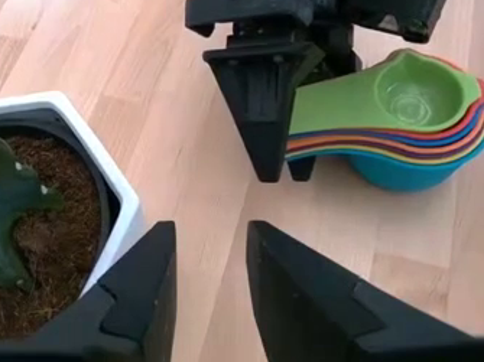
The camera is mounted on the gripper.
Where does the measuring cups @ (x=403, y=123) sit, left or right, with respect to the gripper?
Right.

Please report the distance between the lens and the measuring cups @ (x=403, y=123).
Around 274 mm.

